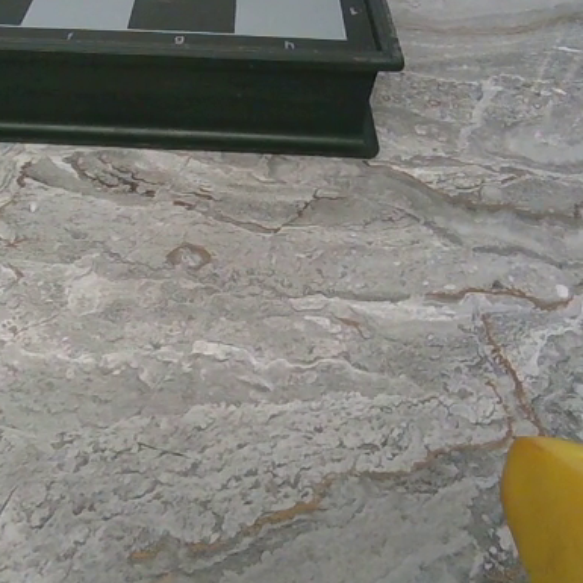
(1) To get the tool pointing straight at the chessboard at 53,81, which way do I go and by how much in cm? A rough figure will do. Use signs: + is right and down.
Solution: [-6, -3]
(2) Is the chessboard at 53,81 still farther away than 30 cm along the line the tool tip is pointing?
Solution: Nope
